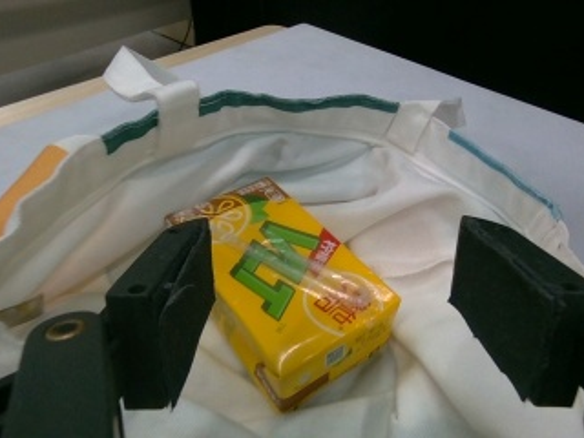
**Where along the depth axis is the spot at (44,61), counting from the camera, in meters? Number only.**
1.350

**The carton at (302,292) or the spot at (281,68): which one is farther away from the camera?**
spot at (281,68)

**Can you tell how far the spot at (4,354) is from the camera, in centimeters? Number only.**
12.1

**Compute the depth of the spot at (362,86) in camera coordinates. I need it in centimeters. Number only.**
41.3

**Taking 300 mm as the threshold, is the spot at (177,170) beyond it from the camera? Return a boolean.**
false

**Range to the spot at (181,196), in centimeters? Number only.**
21.9

